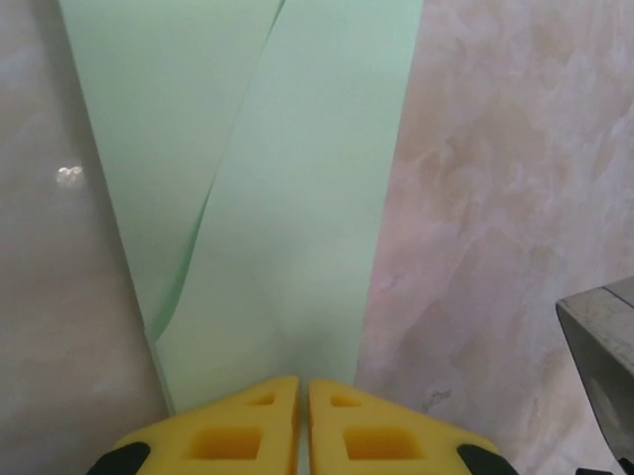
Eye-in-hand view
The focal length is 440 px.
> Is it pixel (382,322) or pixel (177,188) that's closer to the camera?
pixel (177,188)
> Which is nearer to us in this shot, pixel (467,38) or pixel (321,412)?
pixel (321,412)
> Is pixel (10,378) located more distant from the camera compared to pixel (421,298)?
No.
